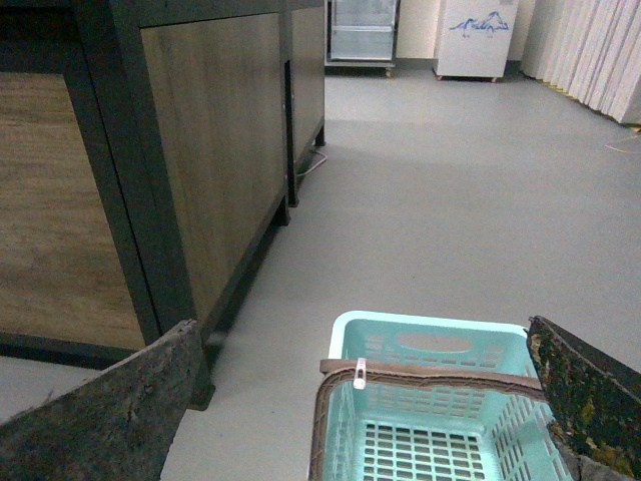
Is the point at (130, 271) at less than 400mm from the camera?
No

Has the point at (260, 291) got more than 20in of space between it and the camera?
Yes

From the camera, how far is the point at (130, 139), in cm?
Looks like 42.4cm.

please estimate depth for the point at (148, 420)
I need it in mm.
Depth: 77mm.

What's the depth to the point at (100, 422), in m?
Looks like 0.067m.

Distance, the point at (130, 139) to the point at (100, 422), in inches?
Around 16.5in.

